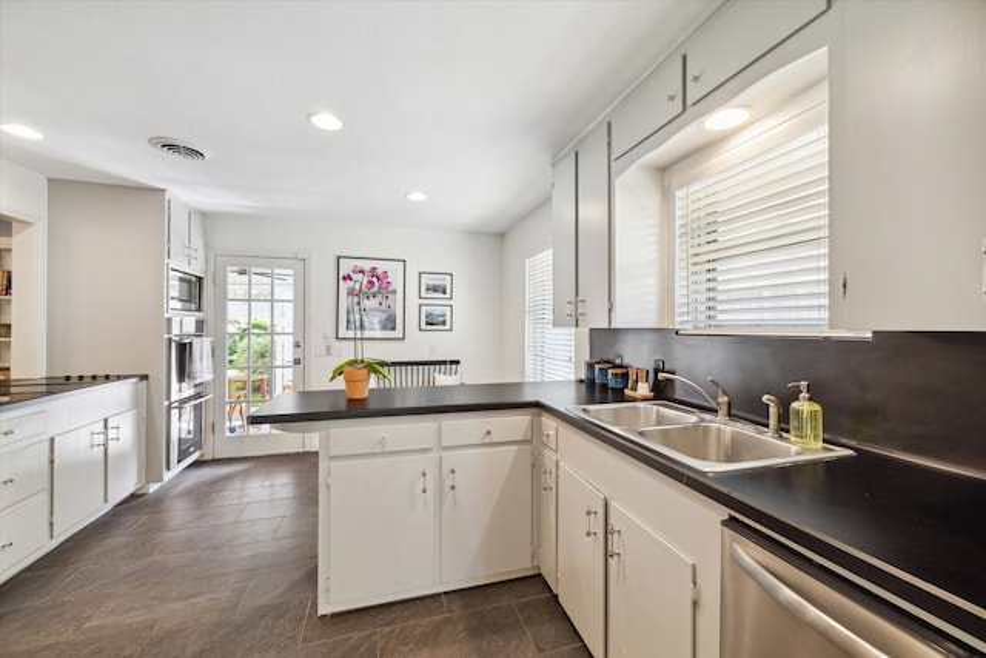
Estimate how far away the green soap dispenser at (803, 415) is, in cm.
125.1
